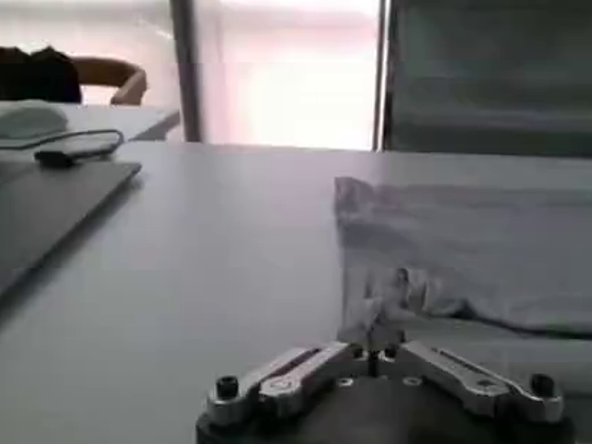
the spot at pixel x=104, y=321 camera depth (centimetres)	29
the spot at pixel x=242, y=43 camera depth (centimetres)	166
the spot at pixel x=167, y=84 camera depth (centimetres)	180
the spot at pixel x=52, y=286 camera depth (centimetres)	33
the spot at pixel x=443, y=161 camera depth (centimetres)	56
